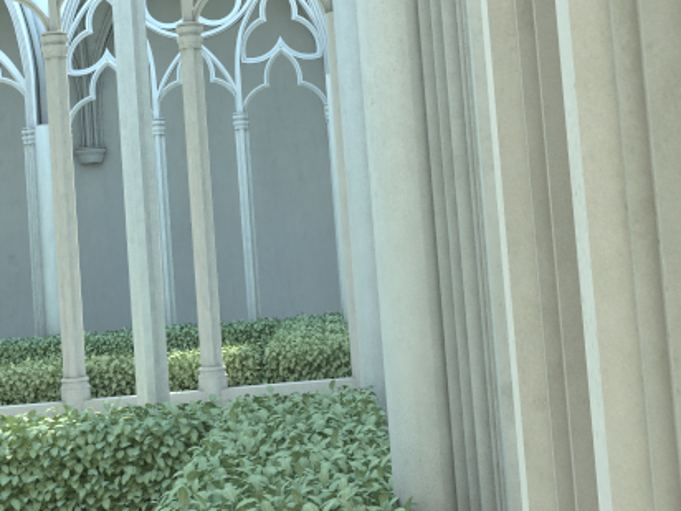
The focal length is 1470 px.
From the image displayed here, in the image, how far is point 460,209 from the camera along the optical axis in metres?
4.51

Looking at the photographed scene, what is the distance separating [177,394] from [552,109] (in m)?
12.8

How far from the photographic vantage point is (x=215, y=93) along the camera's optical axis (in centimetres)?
2660

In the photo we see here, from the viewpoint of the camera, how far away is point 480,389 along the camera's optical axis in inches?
178

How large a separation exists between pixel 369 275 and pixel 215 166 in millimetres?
17607

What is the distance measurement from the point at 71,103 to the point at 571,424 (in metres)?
26.0

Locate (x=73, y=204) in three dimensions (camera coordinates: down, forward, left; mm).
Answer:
(-491, 13962, 2515)

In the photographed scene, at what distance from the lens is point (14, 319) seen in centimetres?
2655

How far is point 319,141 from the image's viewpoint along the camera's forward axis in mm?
26619

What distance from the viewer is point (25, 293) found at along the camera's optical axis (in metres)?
26.6

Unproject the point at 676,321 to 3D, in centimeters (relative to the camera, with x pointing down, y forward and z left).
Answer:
(4, 87, -20)

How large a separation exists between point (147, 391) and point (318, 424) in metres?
2.62

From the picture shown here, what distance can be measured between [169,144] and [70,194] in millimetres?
12736

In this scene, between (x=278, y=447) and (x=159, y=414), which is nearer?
(x=278, y=447)

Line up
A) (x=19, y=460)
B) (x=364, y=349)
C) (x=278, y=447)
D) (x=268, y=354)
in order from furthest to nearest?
(x=268, y=354) > (x=364, y=349) > (x=19, y=460) > (x=278, y=447)

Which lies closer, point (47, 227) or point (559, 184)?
point (559, 184)

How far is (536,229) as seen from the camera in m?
1.30

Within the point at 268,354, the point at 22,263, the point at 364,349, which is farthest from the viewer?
the point at 22,263

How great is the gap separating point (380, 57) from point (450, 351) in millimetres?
961

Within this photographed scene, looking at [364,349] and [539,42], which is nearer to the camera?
[539,42]

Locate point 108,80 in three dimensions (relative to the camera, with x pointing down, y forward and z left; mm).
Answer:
(-3180, 26592, 4201)

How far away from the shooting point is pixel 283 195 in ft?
87.3

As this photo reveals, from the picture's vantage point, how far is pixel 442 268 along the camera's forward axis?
4.61m
